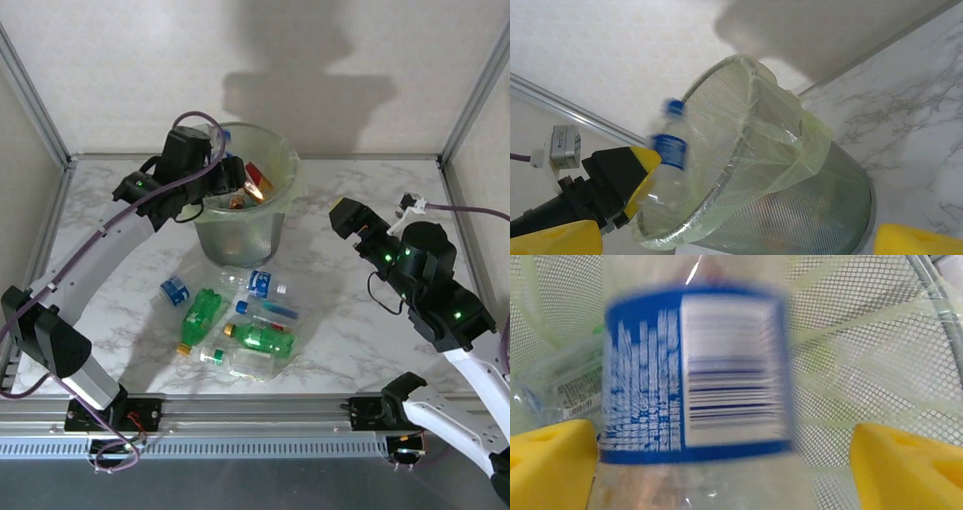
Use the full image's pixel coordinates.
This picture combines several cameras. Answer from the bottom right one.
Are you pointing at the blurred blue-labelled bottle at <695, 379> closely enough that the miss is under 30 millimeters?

yes

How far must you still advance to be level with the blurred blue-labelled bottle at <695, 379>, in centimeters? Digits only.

0.7

